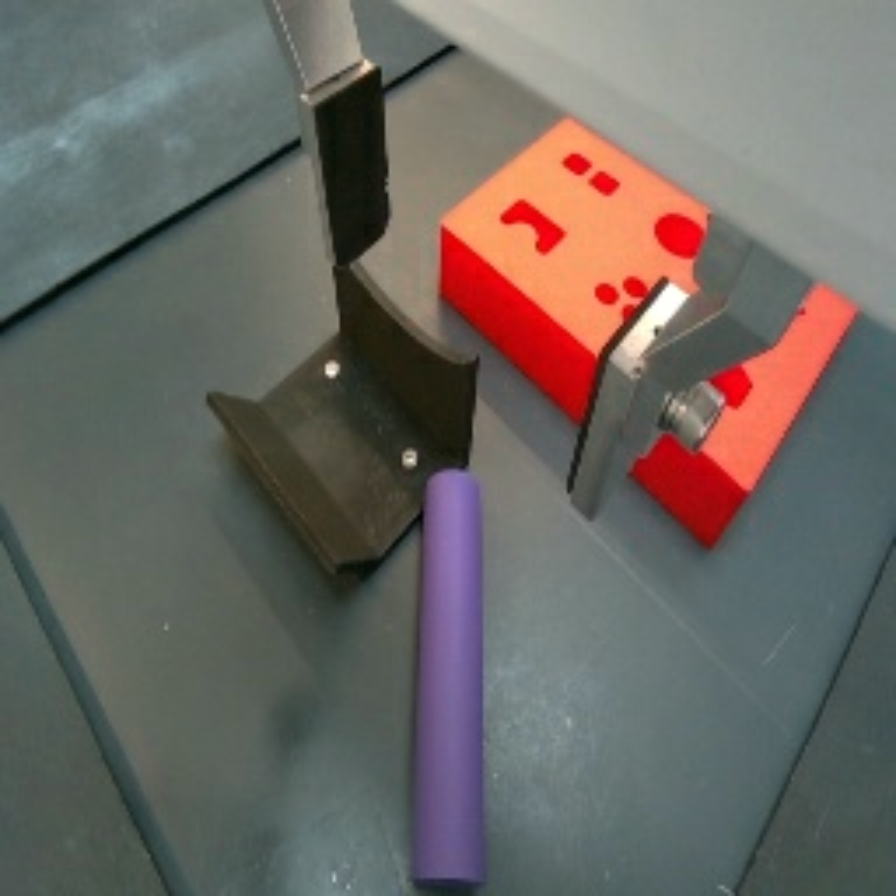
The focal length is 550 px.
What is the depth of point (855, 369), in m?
0.388
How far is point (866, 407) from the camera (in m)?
0.372
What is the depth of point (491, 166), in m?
0.484
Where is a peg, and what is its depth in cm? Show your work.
Position in the image: (449, 666)
Edge pixels: (418, 679), (481, 679)
Apparent size = 481 - 418 = 63 px
Physical size ~ 3.0 cm
Distance from the camera = focal length * physical size / apparent size = 550 * 3.0 / 63 = 26.2 cm
